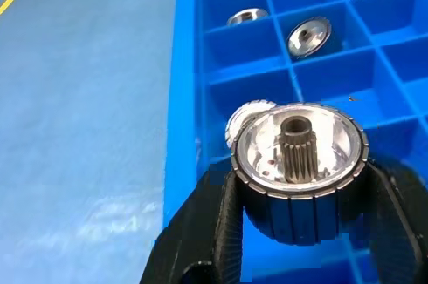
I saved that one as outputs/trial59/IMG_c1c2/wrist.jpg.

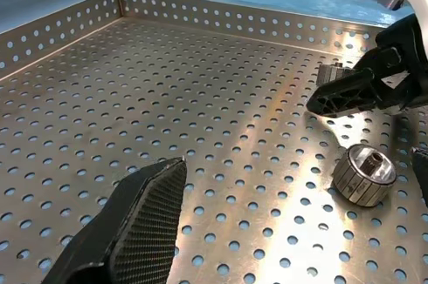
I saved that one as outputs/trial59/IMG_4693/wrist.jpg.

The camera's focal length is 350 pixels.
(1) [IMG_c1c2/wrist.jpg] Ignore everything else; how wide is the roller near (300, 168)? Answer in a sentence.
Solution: To fit around the roller near (300, 168), the fingers should spread 3.3 cm.
